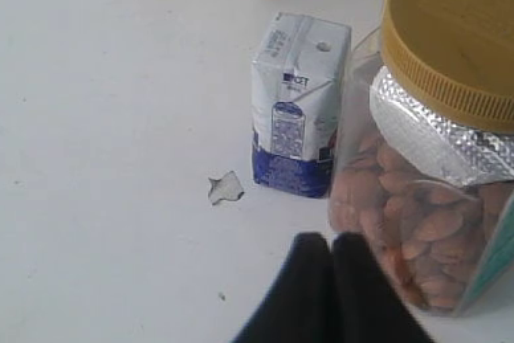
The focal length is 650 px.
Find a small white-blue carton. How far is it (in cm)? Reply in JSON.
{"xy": [298, 102], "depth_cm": 32.7}
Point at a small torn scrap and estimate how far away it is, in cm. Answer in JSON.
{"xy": [223, 186], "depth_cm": 38.5}
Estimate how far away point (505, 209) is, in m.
0.270
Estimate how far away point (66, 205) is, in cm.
36.7
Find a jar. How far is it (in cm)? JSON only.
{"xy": [481, 122], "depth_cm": 24.5}
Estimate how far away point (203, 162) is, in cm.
39.6
